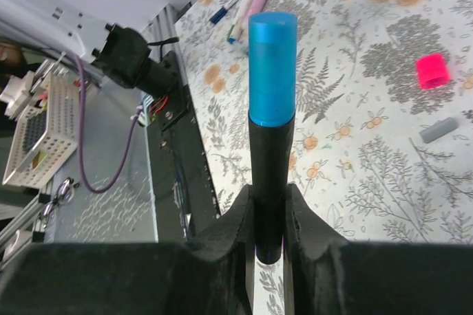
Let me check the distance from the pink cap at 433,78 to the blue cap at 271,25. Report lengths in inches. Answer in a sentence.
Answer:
Measured in 3D, the distance from the pink cap at 433,78 to the blue cap at 271,25 is 10.4in.
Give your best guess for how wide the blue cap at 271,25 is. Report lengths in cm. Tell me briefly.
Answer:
Measured across, the blue cap at 271,25 comes to 1.4cm.
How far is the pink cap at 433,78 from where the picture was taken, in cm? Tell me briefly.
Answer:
The pink cap at 433,78 is at a depth of 29.0cm.
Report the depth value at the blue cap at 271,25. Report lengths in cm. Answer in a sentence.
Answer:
Measured from the camera, the blue cap at 271,25 is 8.3cm away.
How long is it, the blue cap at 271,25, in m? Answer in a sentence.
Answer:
Judging from the image, the blue cap at 271,25 is about 0.035m long.
